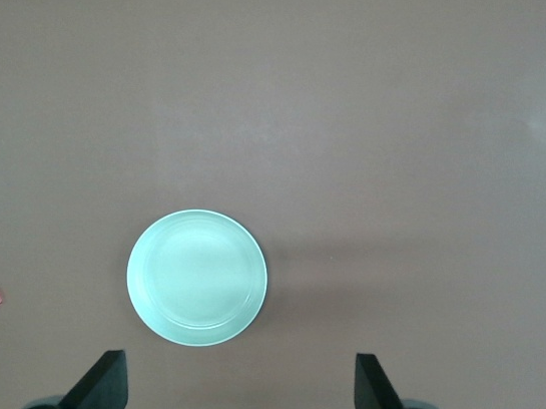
Tell me how much farther the gripper must advance to line up with the blue plate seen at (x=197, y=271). Answer in a sentence.
The gripper's remaining advance to be level with the blue plate is 40 centimetres.
Please check if the fingers are aligned to the blue plate within 5.1 centimetres. Yes or no?
No
